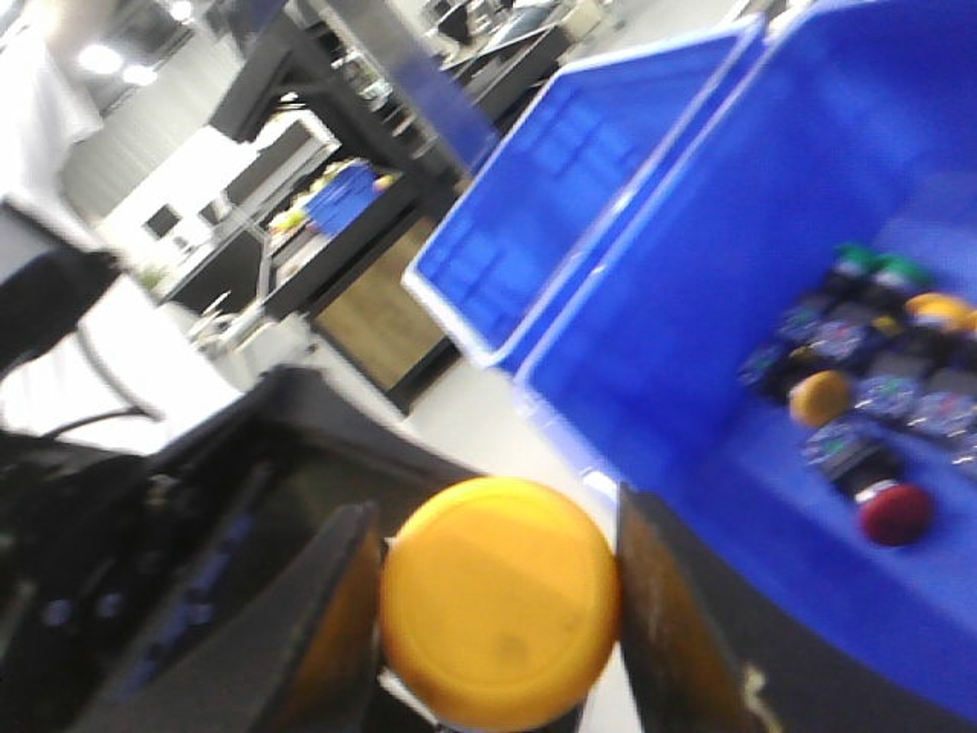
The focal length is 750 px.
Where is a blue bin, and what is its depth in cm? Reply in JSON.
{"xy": [615, 118], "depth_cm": 88.7}
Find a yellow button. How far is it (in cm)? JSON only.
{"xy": [499, 594], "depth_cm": 11.3}
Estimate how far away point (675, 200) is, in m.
0.51
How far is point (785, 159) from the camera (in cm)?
52.0
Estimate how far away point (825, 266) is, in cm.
55.0
